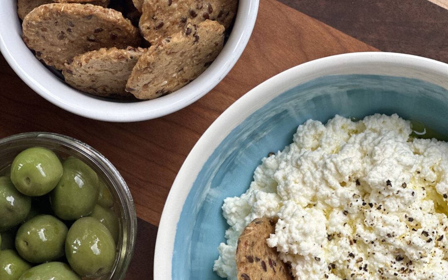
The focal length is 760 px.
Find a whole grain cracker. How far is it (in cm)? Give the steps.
Location: (76, 31)
Edges: (23, 34), (136, 29)
Size in the image = sqrt((136 - 23)^2 + (34 - 29)^2) = 113 px
True size ≈ 4.7 cm
Depth = focal length * true size / size in the image = 760 * 4.7 / 113 = 31.6 cm
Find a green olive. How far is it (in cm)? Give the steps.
Location: (75, 191)
Edges: (67, 219), (82, 161)
Size in the image = sqrt((82 - 67)^2 + (219 - 161)^2) = 60 px
True size ≈ 2.5 cm
Depth = focal length * true size / size in the image = 760 * 2.5 / 60 = 31.7 cm
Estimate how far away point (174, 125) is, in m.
0.346
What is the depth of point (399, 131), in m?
0.329
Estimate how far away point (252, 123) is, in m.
0.329
